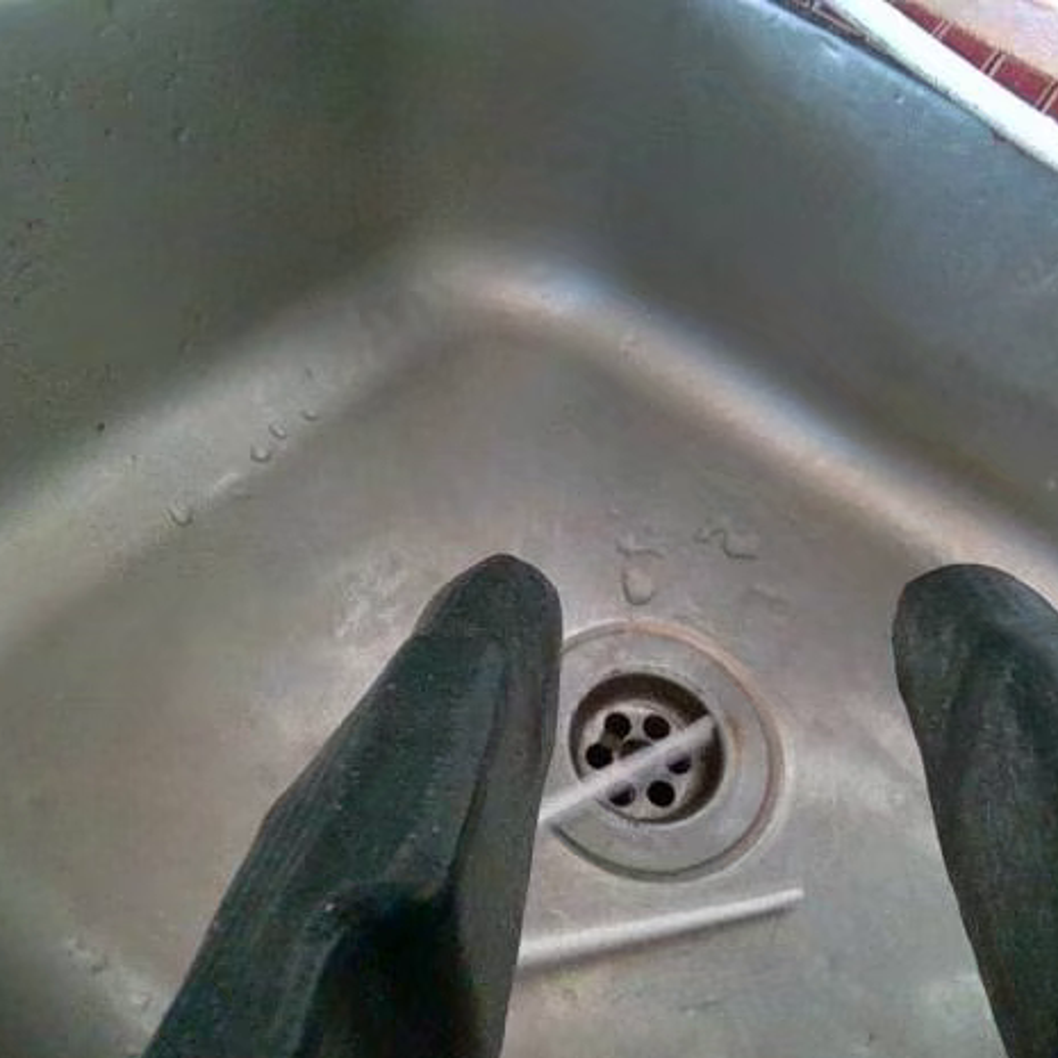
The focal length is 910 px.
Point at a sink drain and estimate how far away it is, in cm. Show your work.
Location: (638, 683)
Edges: (652, 877), (681, 631)
Apparent size = √((681 − 652)² + (877 − 631)²) = 248 px
True size ≈ 8.4 cm
Distance from the camera = focal length × true size ÷ apparent size = 910 × 8.4 ÷ 248 = 30.8 cm
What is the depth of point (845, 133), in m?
0.281
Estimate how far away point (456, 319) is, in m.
0.360
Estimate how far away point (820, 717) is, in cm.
31.5
